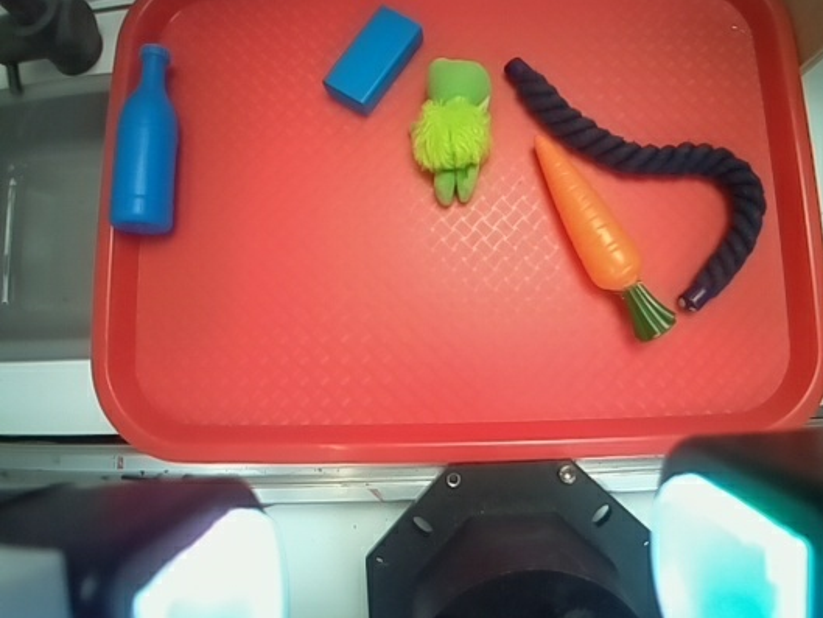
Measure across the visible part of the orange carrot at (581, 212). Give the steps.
Actual size ~ 13.0 cm
Endpoints: (537, 137), (656, 336)
Size in the image = sqrt((656 - 537)**2 + (336 - 137)**2) = 232 px
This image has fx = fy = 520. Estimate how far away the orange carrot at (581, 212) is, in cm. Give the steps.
Depth = focal length * actual size / size in the image = 520 * 13.0 / 232 = 29.1 cm
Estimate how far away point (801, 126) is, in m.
0.293
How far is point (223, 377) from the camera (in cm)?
29.4
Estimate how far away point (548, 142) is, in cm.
29.3
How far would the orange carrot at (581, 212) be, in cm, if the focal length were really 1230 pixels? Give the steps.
Depth = focal length * actual size / size in the image = 1230 * 13.0 / 232 = 68.9 cm
